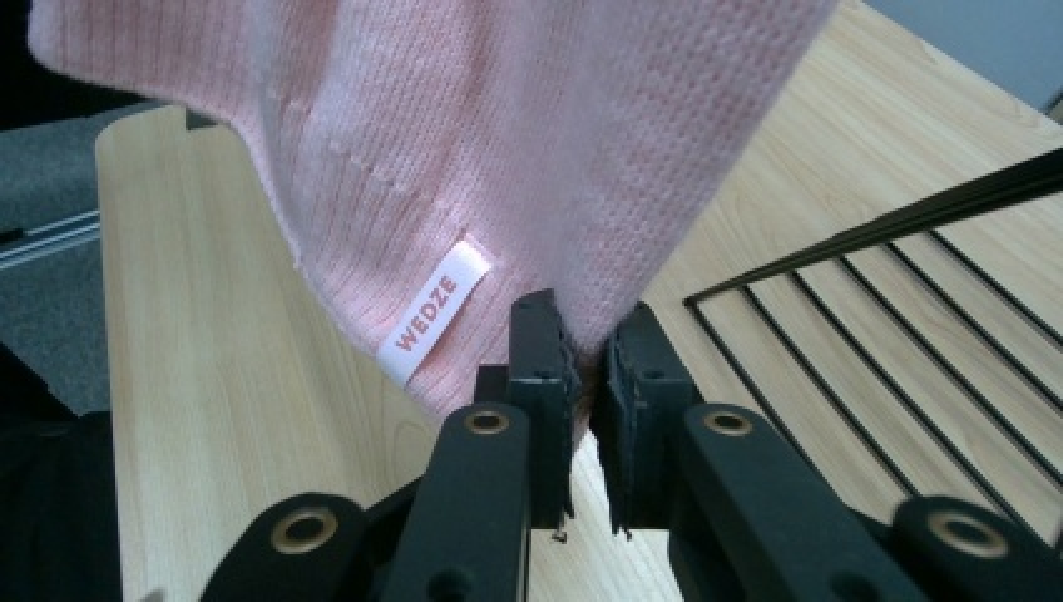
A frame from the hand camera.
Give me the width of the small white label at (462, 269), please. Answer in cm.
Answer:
1.2 centimeters
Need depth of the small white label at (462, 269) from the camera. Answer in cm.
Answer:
13.9 centimeters
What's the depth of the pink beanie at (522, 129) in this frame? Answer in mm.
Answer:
110 millimeters
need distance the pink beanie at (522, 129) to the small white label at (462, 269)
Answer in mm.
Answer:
42 millimeters
